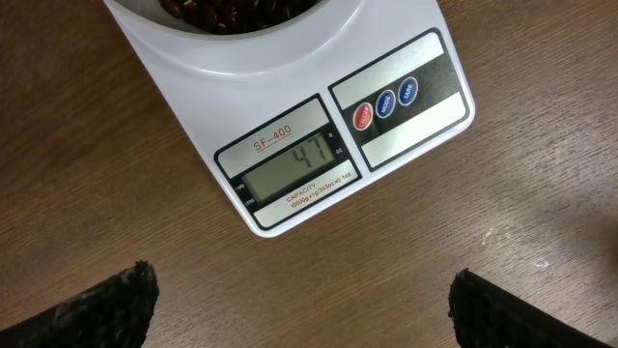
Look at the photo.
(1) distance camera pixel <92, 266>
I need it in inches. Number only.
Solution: 8.0
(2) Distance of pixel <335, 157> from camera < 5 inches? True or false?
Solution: False
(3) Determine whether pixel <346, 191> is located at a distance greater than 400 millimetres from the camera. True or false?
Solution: False
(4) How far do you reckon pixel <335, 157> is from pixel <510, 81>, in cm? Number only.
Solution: 12.4
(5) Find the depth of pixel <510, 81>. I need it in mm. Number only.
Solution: 198
